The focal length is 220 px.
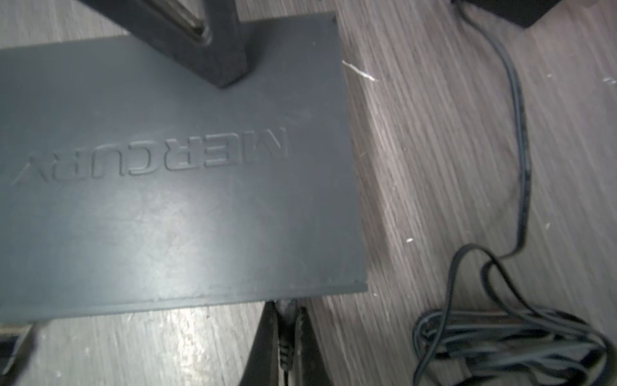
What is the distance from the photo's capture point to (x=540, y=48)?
11.0 cm

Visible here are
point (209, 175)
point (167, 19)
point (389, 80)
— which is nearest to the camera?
point (167, 19)

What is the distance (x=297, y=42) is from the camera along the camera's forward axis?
0.312 feet

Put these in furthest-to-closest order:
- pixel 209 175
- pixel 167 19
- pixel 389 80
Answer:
pixel 389 80, pixel 209 175, pixel 167 19

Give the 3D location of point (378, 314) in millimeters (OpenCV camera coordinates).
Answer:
(37, 50, 97)

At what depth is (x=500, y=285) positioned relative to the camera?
9.7cm

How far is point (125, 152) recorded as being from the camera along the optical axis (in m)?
0.091

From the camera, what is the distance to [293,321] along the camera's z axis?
3.39 inches

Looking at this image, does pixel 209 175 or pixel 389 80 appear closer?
pixel 209 175

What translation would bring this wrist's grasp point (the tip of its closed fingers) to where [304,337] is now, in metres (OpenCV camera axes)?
(0.004, -0.003, -0.018)

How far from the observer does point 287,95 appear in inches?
3.64

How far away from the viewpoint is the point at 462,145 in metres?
0.105

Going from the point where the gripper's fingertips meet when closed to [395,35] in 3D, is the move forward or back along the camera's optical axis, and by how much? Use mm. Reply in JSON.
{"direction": "forward", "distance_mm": 19}

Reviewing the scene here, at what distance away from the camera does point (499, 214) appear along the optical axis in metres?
0.101

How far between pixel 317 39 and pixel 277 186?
6.3cm

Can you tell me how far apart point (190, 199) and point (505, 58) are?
0.165m

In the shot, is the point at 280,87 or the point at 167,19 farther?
the point at 280,87

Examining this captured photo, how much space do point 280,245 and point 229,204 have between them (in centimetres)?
2.6

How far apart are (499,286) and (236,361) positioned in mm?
123

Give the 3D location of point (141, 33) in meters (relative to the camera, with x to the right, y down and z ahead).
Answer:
(-0.049, -0.048, 0.068)

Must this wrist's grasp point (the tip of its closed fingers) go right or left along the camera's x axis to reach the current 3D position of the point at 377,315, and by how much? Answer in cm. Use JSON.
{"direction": "right", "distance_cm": 3.8}

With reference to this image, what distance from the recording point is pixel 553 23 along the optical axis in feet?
0.363

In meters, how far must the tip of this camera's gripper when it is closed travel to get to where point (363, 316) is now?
0.032

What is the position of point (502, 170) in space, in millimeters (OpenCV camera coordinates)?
(99, -11, 103)

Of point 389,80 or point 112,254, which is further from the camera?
point 389,80

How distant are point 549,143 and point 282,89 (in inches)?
5.12

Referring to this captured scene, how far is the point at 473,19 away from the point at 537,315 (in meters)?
0.137
